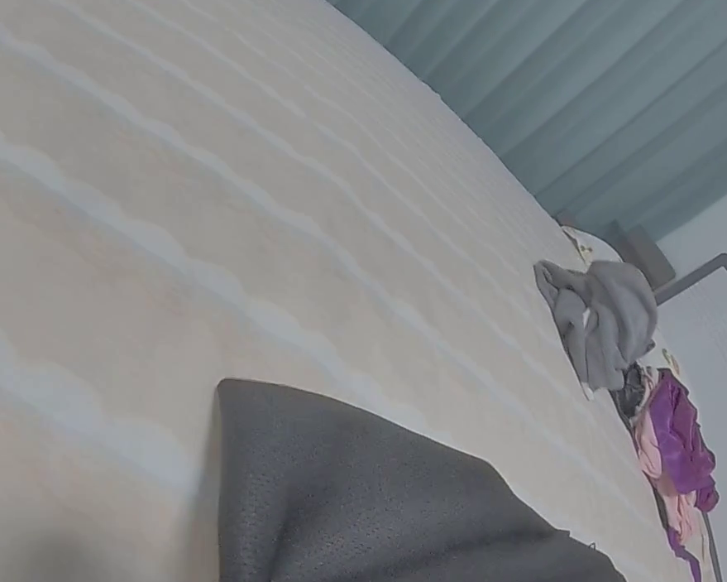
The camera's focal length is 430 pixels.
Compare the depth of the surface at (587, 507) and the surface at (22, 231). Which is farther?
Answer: The surface at (587, 507).
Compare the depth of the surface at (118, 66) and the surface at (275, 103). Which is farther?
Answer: The surface at (275, 103).
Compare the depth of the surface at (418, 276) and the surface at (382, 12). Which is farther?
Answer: The surface at (382, 12).
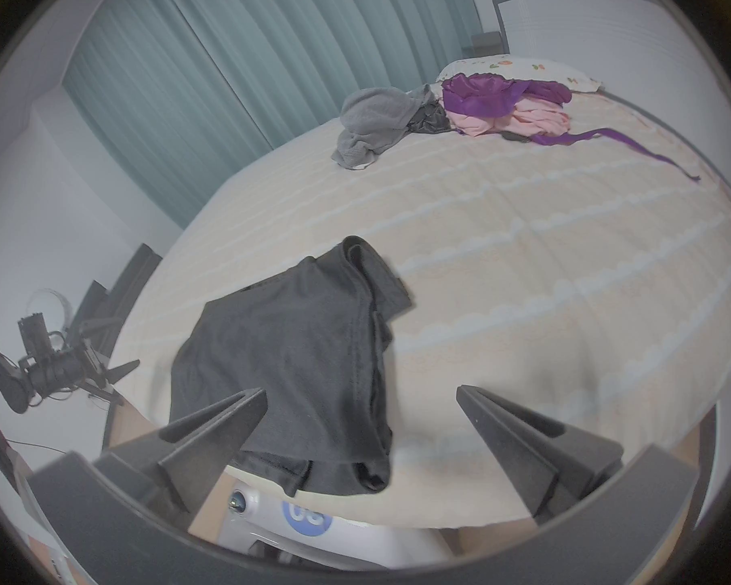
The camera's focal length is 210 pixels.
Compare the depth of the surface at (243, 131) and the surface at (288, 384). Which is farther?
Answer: The surface at (243, 131).
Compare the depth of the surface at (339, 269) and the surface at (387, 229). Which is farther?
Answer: The surface at (387, 229).
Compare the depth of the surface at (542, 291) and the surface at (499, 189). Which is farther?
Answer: The surface at (499, 189).
